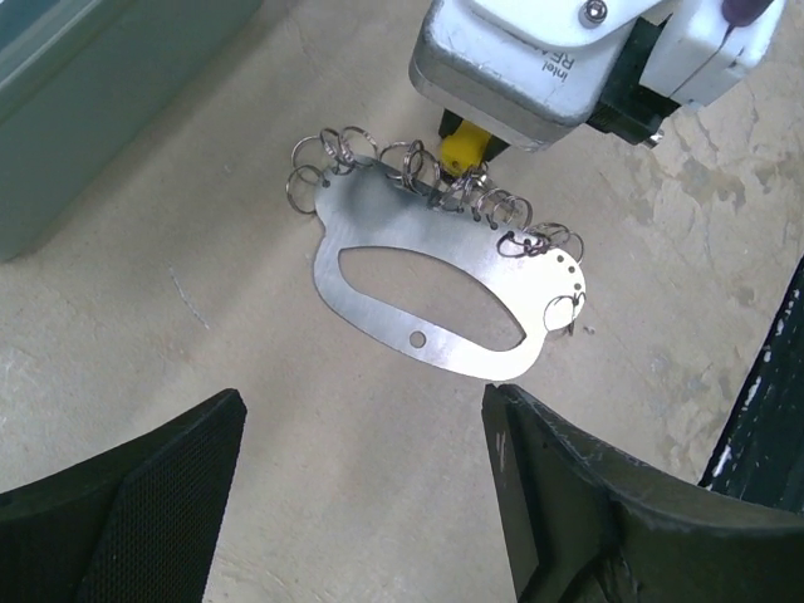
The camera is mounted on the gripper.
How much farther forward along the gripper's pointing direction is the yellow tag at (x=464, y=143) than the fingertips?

About 16.1 cm, forward only.

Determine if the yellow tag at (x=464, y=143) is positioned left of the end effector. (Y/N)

N

